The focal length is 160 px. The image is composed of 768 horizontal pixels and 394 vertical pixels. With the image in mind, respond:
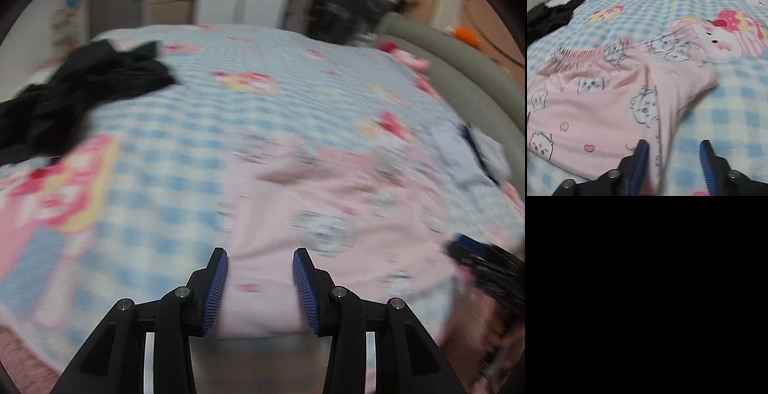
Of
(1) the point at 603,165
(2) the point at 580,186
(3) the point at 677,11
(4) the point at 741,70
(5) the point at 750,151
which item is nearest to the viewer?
(2) the point at 580,186

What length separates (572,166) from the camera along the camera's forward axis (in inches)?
5.00

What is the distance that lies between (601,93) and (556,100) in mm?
69

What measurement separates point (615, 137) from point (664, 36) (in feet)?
0.482

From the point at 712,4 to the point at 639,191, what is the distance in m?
0.431

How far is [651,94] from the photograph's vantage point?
15.5 centimetres

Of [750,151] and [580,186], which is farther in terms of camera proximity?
[750,151]

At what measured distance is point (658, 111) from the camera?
0.142 metres

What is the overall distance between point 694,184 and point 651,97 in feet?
0.290

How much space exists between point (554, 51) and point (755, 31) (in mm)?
364

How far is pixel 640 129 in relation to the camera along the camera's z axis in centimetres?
13.6

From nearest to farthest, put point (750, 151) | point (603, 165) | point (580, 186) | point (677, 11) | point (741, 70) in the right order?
1. point (580, 186)
2. point (750, 151)
3. point (603, 165)
4. point (741, 70)
5. point (677, 11)

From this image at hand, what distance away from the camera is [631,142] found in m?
0.130

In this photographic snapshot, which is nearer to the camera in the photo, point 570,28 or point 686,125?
point 686,125

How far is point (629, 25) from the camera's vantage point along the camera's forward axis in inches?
11.93

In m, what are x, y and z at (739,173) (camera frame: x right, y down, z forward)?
(0.048, 0.041, 0.067)

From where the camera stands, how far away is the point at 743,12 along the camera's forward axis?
289mm

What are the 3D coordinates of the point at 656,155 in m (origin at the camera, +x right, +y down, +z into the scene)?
(0.006, 0.045, 0.118)

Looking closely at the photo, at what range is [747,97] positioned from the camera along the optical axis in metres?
0.127

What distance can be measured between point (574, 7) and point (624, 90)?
0.580 metres

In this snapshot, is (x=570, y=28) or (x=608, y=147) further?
(x=570, y=28)

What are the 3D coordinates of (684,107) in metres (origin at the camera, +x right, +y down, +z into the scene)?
(0.033, 0.009, 0.140)

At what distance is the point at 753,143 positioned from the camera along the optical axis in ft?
0.337
